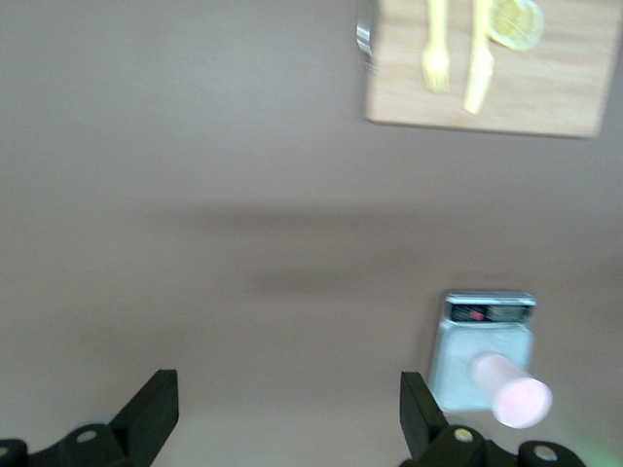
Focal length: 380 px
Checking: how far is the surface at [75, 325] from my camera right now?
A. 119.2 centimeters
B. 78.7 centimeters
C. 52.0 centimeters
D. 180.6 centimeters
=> C
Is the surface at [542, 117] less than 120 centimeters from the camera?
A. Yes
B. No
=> A
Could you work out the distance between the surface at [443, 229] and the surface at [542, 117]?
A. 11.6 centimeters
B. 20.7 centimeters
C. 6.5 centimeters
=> B
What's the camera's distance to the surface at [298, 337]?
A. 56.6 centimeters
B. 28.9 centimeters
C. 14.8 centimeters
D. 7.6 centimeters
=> A
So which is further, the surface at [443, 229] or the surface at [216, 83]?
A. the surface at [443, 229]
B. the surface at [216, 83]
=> A
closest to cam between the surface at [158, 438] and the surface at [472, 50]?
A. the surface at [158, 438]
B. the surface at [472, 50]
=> A
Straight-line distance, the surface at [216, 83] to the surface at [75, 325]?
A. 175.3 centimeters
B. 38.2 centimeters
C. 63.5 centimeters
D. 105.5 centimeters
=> B
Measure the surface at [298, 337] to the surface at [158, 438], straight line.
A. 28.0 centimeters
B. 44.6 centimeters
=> B
